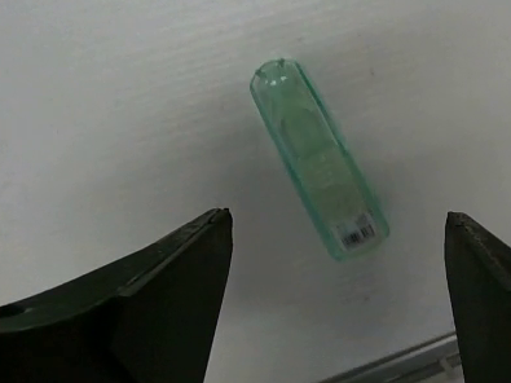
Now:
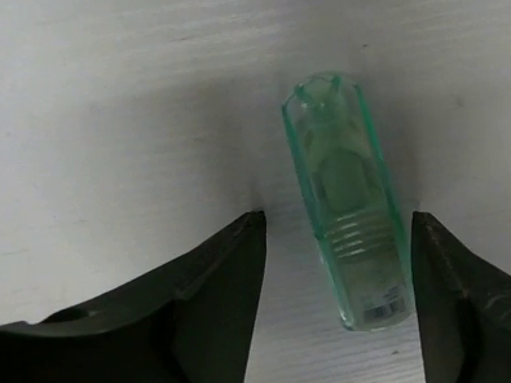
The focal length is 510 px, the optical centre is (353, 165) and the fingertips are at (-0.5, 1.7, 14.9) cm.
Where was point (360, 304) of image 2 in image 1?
[336, 232]
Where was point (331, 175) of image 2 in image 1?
[293, 128]
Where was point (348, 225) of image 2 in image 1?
[314, 165]
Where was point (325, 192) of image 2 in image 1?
[291, 141]
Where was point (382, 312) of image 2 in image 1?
[356, 238]
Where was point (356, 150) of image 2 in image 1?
[308, 107]
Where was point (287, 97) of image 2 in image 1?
[251, 78]
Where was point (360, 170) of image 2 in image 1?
[314, 121]
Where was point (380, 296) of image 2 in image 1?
[352, 223]
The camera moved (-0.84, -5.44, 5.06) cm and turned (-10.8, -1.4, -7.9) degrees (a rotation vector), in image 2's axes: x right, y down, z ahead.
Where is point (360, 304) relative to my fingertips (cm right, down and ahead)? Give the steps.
Match in image 1: (336, 232)
Lens distortion: small
Corrected for the turn = (336, 232) rotated by (10.8, 1.4, 7.9) degrees = (346, 134)
Parallax in y = 134 - 304 = -170 px
Pixels from centre = 134 - 165 = -31 px
Depth = (focal length · move down - pixels from centre · move ahead) / parallax = (510 · (-5.44) - (-31) · 5.06) / (-170) = (-2774.4 - (-156.86)) / (-170) = -2617.54 / (-170) = 15.4 cm
Right of the camera = (x - centre x) · depth / focal length = (360 - 353) · 15.4 / 510 = 0.2 cm
Down from the camera = (y - centre y) · depth / focal length = (304 - 165) · 15.4 / 510 = 4.2 cm
Offset = (right, down, depth) - fingertips = (0.2, 4.2, 15.4) - (-0.5, 1.7, 14.9) = (0.7, 2.5, 0.5) cm
Between the fingers? no
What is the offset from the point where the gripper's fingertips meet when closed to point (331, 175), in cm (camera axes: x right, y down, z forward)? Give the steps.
Match in image 1: (293, 128)
Lens distortion: small
Corrected for the turn = (293, 128) rotated by (10.8, 1.4, 7.9) degrees = (316, 22)
Parallax in y = 22 - 175 = -153 px
Pixels from centre = 22 - 165 = -143 px
Depth = (focal length · move down - pixels from centre · move ahead) / parallax = (510 · (-5.44) - (-143) · 5.06) / (-153) = (-2774.4 - (-723.58)) / (-153) = -2050.82 / (-153) = 13.4 cm
Right of the camera = (x - centre x) · depth / focal length = (331 - 353) · 13.4 / 510 = -0.6 cm
Down from the camera = (y - centre y) · depth / focal length = (175 - 165) · 13.4 / 510 = 0.3 cm
Offset = (right, down, depth) - fingertips = (-0.6, 0.3, 13.4) - (-0.5, 1.7, 14.9) = (-0.1, -1.4, -1.5) cm
Between the fingers? no
